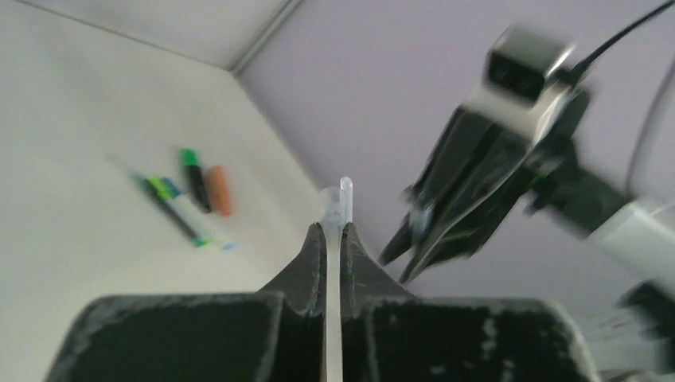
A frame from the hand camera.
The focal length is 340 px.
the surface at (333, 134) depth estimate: 81.7 centimetres
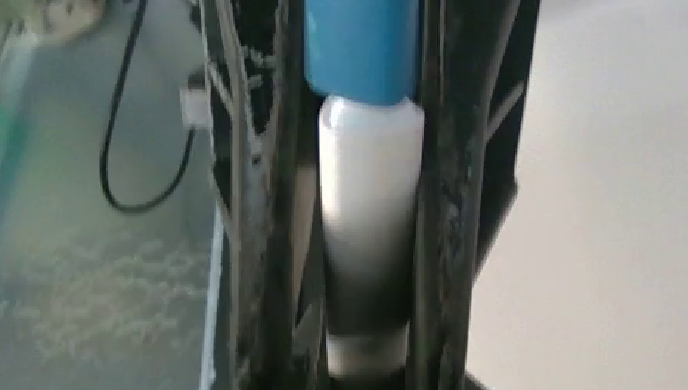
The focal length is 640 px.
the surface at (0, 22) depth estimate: 98.5 centimetres
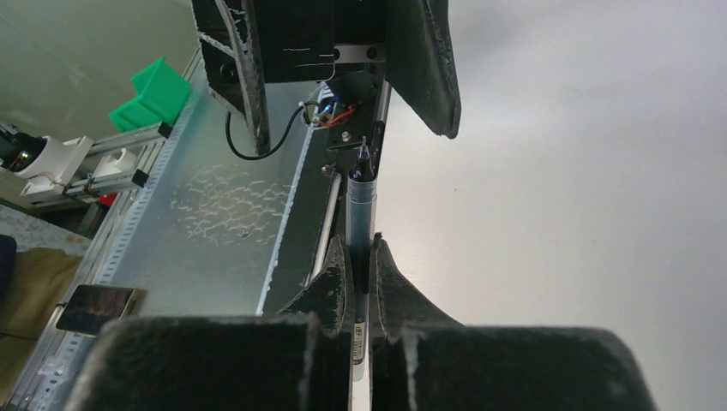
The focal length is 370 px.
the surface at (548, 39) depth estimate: 47.2 centimetres
